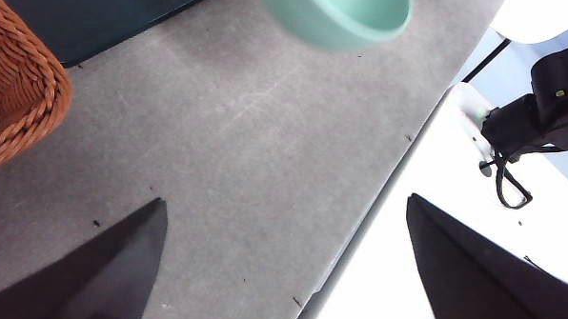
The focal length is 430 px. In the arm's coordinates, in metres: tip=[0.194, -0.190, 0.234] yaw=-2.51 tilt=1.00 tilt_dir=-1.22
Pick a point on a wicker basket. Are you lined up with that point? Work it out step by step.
Wicker basket: at (24, 89)
Where the gripper would land if lowered vertically: (160, 314)
Gap right in the picture ≈ -0.110 m
Gap up in the picture ≈ 0.111 m
Picture right, in the arm's axes = (cos(yaw), sin(yaw)) = (cos(-2.51), sin(-2.51)) = (-0.807, -0.590)
Picture up, in the arm's axes = (-sin(yaw), cos(yaw)) = (0.590, -0.807)
Move = gap right × picture right + gap up × picture up = -0.110 × (-0.807, -0.590) + 0.111 × (0.590, -0.807) = (0.154, -0.025) m
Goal = tip + move = (0.194, -0.190) + (0.154, -0.025) = (0.348, -0.215) m
Distance to move = √(0.154² + (-0.025)²) = 0.156 m
Lined up (within 0.02 m)? 0.156 ≥ 0.02, so no
